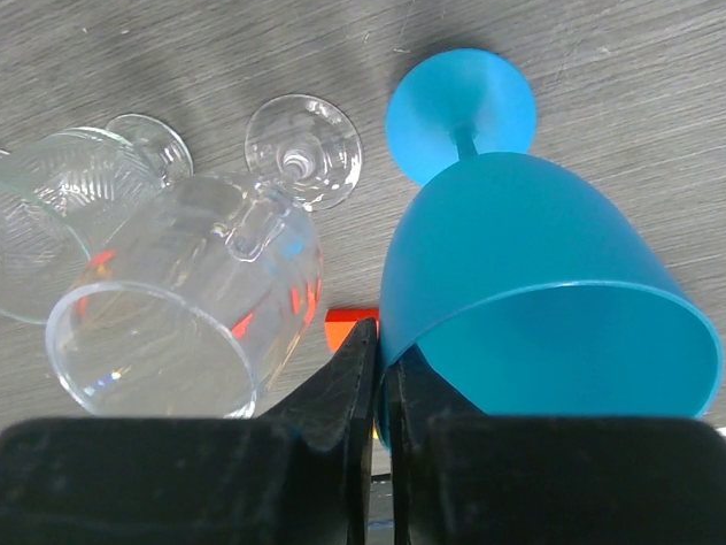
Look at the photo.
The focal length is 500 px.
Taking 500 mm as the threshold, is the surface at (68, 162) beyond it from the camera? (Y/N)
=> N
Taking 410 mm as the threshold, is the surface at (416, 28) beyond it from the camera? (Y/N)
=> N
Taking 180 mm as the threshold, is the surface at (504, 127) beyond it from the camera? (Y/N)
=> Y
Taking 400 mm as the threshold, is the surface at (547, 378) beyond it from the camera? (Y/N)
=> N
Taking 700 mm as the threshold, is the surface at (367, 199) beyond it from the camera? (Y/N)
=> N
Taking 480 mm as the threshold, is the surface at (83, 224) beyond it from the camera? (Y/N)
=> N
